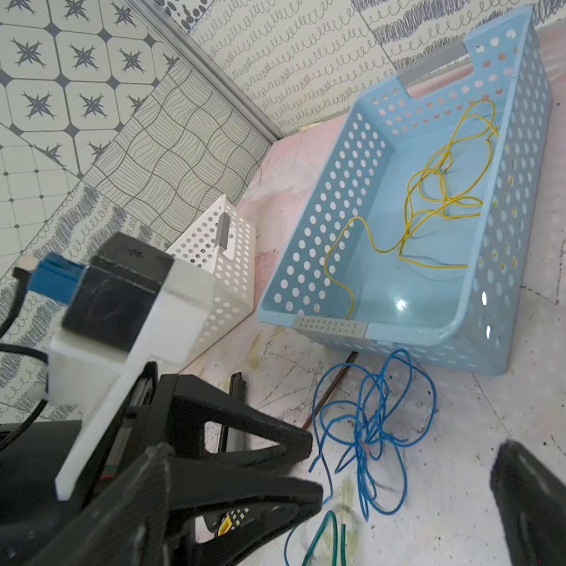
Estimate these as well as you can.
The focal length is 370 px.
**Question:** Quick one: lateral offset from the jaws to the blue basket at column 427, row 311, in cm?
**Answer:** 8.4 centimeters to the right.

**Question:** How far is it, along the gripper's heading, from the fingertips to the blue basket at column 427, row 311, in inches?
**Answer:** 8.0 inches.

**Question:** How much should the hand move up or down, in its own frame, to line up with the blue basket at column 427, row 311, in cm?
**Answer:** 9.8 centimeters down.

